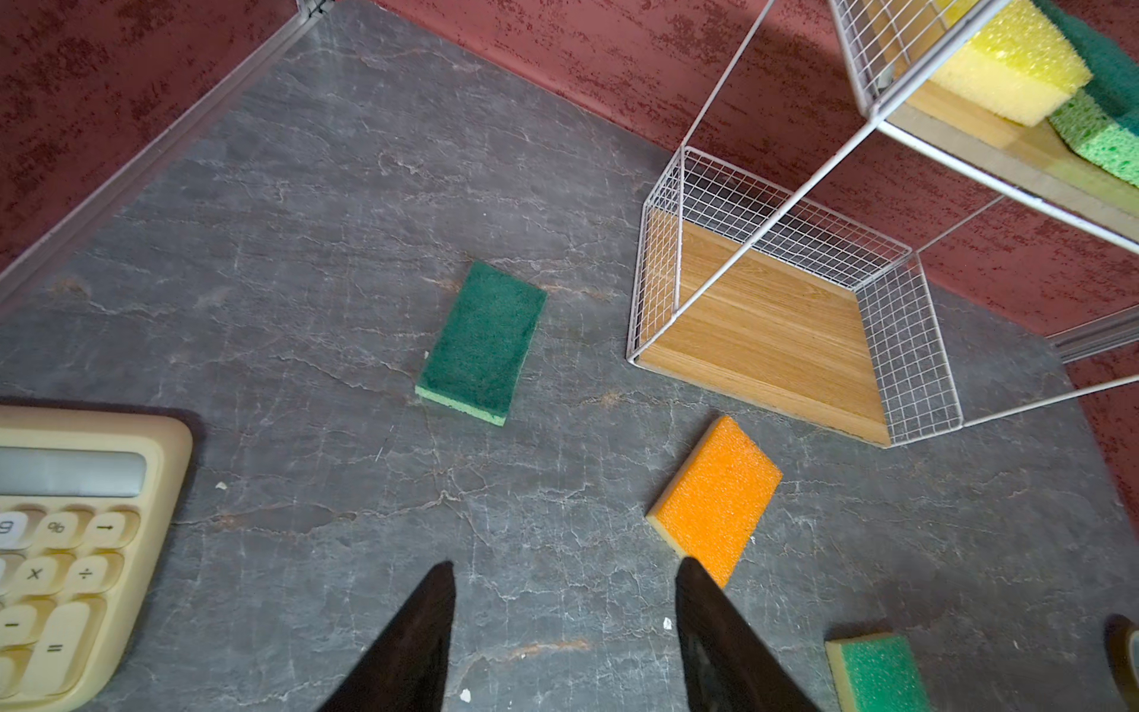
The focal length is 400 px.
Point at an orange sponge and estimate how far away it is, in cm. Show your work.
Location: (709, 508)
Edges: (680, 469), (756, 524)
Span in pixels = √((756 − 680)² + (524 − 469)²) = 94 px
True span ≈ 7.4 cm
Distance = focal length × true span / span in pixels = 400 × 7.4 / 94 = 31.5 cm
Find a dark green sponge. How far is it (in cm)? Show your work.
Location: (468, 379)
Edges: (458, 409), (508, 275)
Span in pixels = √((508 − 458)² + (409 − 275)²) = 143 px
True span ≈ 11.5 cm
Distance = focal length × true span / span in pixels = 400 × 11.5 / 143 = 32.2 cm
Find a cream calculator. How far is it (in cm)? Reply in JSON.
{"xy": [92, 470], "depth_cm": 21.2}
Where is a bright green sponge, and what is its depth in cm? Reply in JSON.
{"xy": [872, 661], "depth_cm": 30.6}
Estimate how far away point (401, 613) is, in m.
0.077
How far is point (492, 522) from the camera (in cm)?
28.3
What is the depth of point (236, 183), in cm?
32.5
